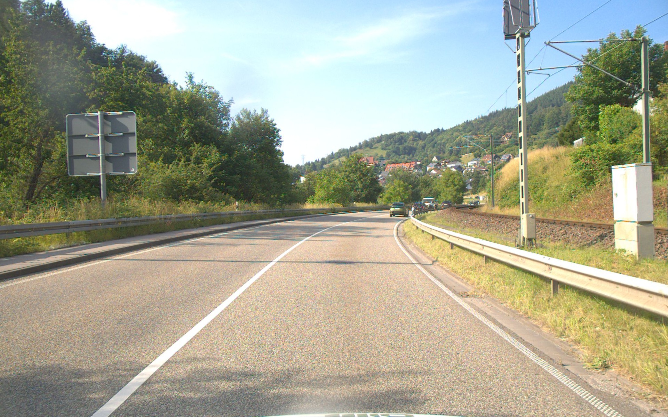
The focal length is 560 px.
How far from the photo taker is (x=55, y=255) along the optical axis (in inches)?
539

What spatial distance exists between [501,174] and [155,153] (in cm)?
4399

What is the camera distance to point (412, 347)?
6.12 meters

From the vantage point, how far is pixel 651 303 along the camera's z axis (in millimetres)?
5681

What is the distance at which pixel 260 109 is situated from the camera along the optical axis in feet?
167

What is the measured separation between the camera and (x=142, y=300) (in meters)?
8.70

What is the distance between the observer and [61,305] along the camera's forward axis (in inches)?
320

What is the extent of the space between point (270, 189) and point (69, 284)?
40002mm

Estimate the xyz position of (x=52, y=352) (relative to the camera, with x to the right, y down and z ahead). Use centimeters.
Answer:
(-286, 141, 561)

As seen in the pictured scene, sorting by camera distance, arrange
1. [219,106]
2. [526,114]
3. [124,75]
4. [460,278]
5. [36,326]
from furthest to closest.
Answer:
[219,106]
[124,75]
[526,114]
[460,278]
[36,326]

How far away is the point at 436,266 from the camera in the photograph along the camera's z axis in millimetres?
14620

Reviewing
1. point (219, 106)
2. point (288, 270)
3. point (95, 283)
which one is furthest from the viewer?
point (219, 106)

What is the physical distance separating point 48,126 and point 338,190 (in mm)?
48494

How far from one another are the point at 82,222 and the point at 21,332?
11.4 m

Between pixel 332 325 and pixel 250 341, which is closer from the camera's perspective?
pixel 250 341

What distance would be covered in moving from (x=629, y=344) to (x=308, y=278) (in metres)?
6.77

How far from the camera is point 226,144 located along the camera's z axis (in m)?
43.3

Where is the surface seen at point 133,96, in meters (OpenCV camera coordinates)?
(-11.63, -5.87, 31.72)

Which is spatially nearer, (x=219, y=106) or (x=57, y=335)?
(x=57, y=335)

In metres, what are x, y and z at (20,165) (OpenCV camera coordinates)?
(-15.83, -1.86, 27.83)

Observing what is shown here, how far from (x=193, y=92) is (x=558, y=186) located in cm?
2942

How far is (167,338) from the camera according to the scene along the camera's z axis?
249 inches
